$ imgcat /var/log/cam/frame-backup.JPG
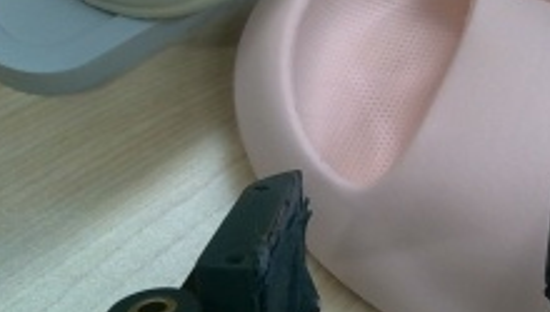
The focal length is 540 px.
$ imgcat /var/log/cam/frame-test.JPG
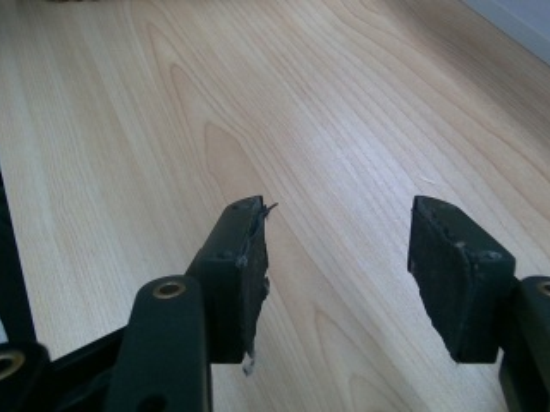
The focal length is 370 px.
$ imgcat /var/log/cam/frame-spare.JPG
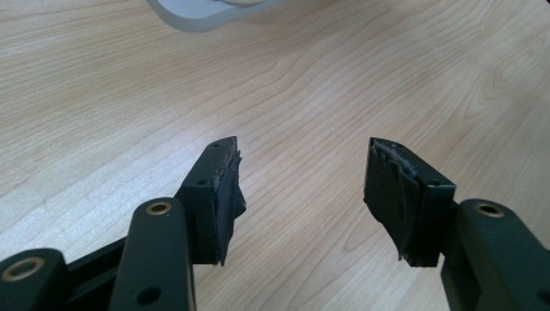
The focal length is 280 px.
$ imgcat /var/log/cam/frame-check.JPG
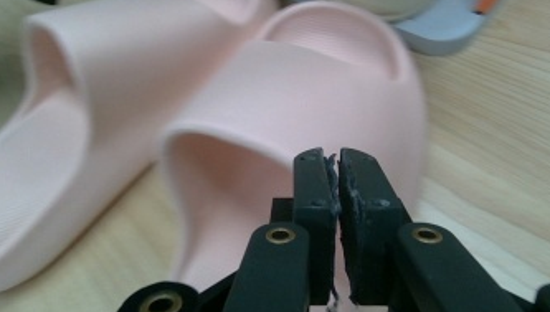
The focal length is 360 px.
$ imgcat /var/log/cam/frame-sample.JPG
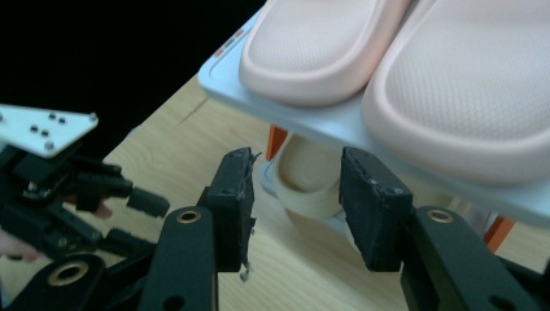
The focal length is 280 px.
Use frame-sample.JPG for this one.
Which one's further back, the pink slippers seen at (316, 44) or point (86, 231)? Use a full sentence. Out of the pink slippers seen at (316, 44) and point (86, 231), the one further from the camera is point (86, 231).
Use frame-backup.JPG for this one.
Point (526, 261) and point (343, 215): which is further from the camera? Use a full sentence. Of point (526, 261) and point (343, 215), the one sitting further away is point (343, 215).
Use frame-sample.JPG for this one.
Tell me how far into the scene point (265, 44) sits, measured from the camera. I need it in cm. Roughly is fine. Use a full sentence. The z-distance from the camera to point (265, 44) is 21 cm.
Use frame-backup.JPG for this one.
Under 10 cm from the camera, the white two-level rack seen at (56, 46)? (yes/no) no
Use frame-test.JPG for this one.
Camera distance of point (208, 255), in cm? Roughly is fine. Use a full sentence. The distance between the lens and point (208, 255) is 8 cm.
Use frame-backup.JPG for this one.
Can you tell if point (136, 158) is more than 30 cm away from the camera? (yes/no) no
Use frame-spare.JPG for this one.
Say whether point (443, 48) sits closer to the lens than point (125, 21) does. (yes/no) no
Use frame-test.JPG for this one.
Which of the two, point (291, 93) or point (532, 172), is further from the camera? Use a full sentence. Comparing point (291, 93) with point (532, 172), the object at greater depth is point (291, 93).
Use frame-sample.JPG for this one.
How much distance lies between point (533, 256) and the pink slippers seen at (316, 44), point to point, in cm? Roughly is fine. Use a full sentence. As the crow flies, point (533, 256) to the pink slippers seen at (316, 44) is 26 cm.
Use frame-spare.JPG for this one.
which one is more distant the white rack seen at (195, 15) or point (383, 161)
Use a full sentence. When the white rack seen at (195, 15) and point (383, 161) are compared by camera distance, the farther is the white rack seen at (195, 15).
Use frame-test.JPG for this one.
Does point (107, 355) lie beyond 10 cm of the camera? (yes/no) no
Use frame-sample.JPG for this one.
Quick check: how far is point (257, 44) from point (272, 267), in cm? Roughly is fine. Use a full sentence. The distance of point (257, 44) from point (272, 267) is about 22 cm.
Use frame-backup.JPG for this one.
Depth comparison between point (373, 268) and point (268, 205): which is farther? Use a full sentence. As for point (373, 268) and point (268, 205), the farther away is point (373, 268).
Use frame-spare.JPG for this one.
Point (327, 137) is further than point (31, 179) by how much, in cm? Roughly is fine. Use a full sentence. Relative to point (31, 179), point (327, 137) is further back by 7 cm.
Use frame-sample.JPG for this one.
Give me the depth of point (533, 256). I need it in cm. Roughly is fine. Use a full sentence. From the lens, point (533, 256) is about 24 cm away.
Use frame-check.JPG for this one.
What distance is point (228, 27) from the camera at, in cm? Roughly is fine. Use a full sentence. From where the picture was taken, point (228, 27) is about 21 cm away.
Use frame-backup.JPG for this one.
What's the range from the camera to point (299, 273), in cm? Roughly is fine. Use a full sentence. Along the camera's viewing axis, point (299, 273) is 9 cm out.
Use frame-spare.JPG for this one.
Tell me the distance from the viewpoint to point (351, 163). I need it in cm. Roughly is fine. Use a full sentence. The image puts point (351, 163) at a depth of 20 cm.
